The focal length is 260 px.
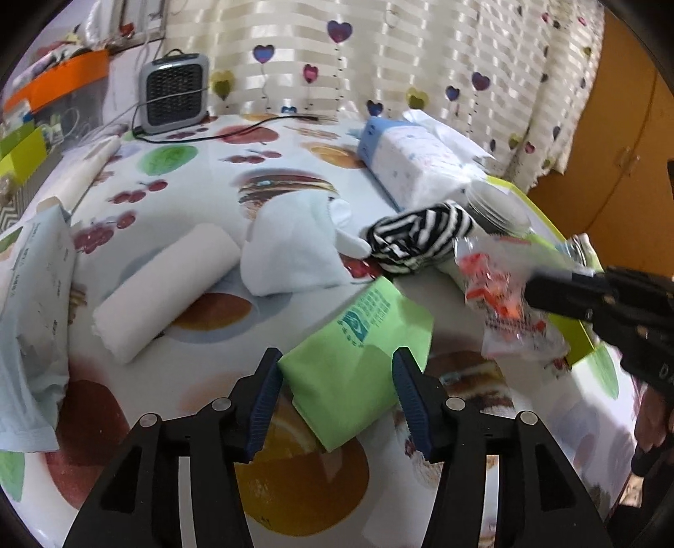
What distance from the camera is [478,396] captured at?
0.443 feet

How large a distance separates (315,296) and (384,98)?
0.634 m

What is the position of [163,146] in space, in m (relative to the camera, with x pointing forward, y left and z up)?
(0.264, 0.242, 0.195)

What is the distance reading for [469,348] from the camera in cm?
15.7

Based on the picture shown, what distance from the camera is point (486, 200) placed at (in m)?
0.181

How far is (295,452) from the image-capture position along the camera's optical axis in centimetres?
10.1

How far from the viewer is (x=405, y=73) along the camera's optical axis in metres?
0.486

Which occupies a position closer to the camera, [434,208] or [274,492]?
[274,492]

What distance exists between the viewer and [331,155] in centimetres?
30.1

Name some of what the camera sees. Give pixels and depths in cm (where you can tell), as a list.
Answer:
- striped sock [417, 240]: 15.7 cm
- white rolled towel [169, 291]: 11.8 cm
- white sock [291, 249]: 13.4 cm
- wipes pack [30, 304]
- folded green cloth [358, 358]: 12.4 cm
- tissue pack [413, 165]: 20.2 cm

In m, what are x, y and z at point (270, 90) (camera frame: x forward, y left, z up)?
(0.433, 0.142, 0.424)

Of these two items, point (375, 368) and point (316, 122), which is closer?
point (375, 368)

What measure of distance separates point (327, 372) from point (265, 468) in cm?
5.6

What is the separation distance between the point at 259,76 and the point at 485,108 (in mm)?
688

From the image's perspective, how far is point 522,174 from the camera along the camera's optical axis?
2.522 feet

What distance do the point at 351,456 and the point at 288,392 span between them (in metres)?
0.045

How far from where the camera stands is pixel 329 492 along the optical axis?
0.091 meters

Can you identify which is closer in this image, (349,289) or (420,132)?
(349,289)
